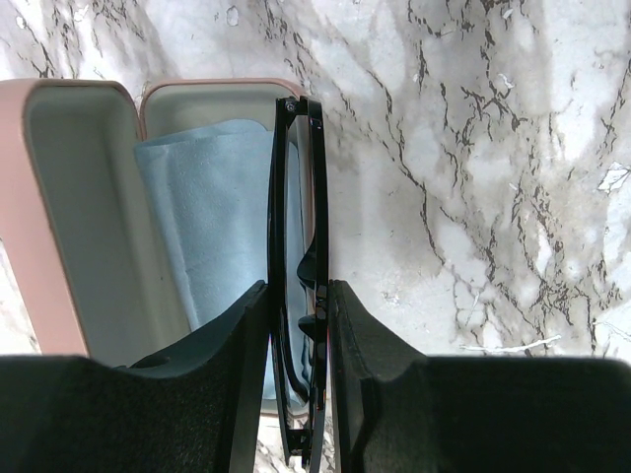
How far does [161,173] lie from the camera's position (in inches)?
6.38

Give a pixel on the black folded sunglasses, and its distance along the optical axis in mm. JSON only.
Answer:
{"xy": [298, 197], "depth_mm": 149}

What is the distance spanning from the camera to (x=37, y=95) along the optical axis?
9.2cm

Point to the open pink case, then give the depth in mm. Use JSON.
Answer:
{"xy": [59, 227], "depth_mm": 96}

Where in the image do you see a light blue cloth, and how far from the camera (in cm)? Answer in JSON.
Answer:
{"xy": [212, 218], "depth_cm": 17.5}

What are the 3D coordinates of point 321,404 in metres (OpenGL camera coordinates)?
(0.001, -0.061, -0.143)

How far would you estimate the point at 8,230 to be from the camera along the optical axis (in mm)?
96

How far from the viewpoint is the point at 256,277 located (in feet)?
0.599

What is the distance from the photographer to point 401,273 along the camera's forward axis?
0.174m

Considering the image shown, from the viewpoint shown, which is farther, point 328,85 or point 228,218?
point 228,218

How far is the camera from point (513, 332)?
17.6 centimetres

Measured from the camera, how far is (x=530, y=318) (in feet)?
0.563

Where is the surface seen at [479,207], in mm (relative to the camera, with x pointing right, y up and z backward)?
(66, 14, -157)

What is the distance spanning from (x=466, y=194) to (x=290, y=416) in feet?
0.368

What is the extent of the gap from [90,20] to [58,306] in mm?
122

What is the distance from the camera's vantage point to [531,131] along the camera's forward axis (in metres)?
0.143

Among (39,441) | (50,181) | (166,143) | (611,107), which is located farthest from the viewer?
(166,143)

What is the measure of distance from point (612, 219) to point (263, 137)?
0.469ft

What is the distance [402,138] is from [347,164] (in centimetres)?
2.4

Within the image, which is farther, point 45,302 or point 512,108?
point 512,108
